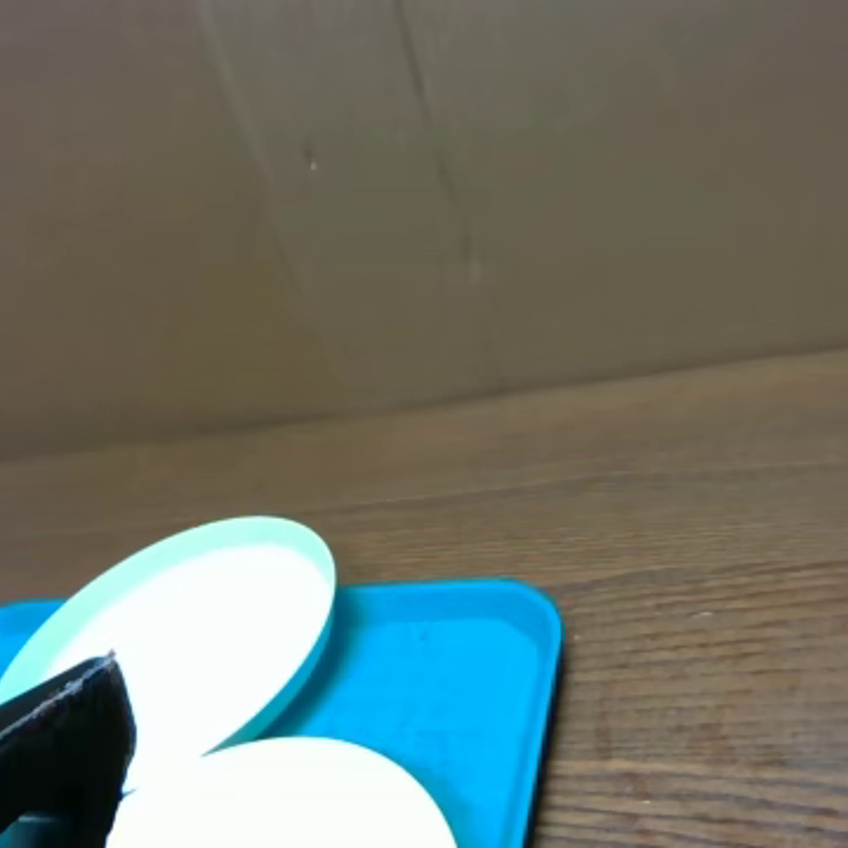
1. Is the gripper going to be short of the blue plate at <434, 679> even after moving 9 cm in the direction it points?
Yes.
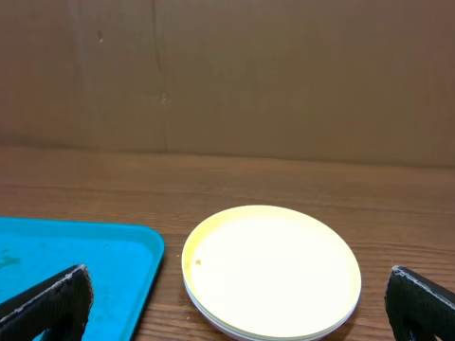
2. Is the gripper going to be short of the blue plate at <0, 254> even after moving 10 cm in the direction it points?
Yes.
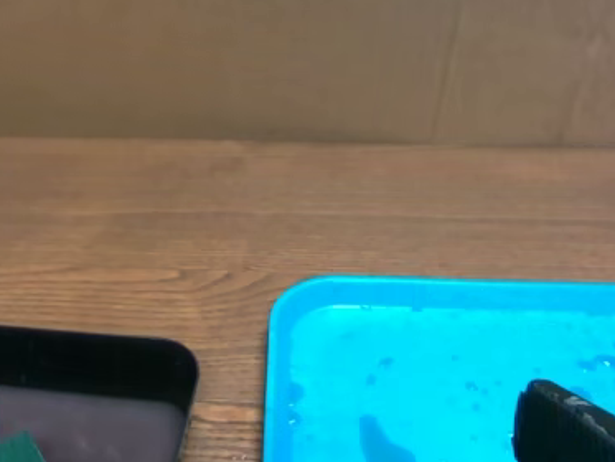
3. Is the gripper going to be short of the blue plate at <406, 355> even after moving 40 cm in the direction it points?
No.
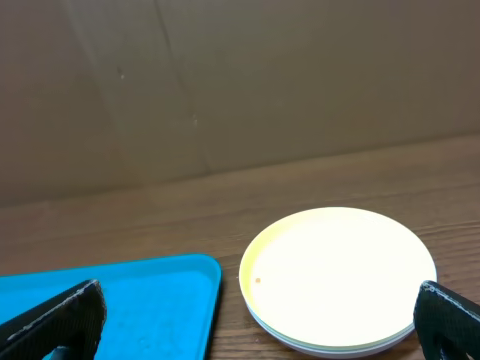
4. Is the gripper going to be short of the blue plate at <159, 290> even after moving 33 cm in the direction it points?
No.
